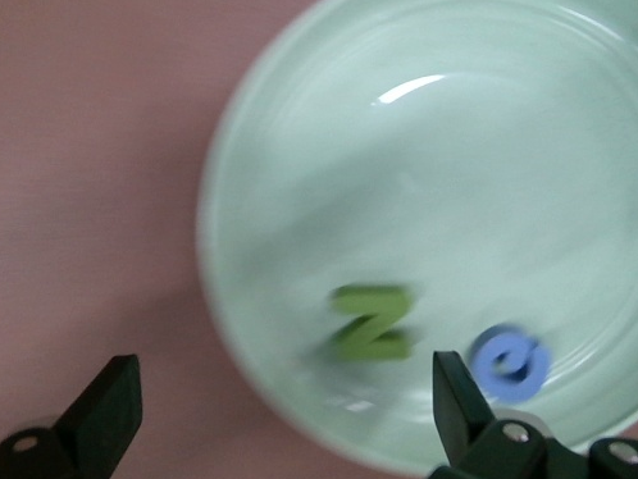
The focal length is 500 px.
How far am I from the mint green plate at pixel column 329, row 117, measured at the fingertips (centimetres)? Answer in JSON. Answer: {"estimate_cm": 8.9}
am i left of the blue letter
Answer in JSON. Answer: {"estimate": true}
In the wrist image, what vertical offset does the blue letter have from the end effector's pointing axis (centimetres)? Answer in JSON. Count up as positive. Answer: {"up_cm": -1.9}
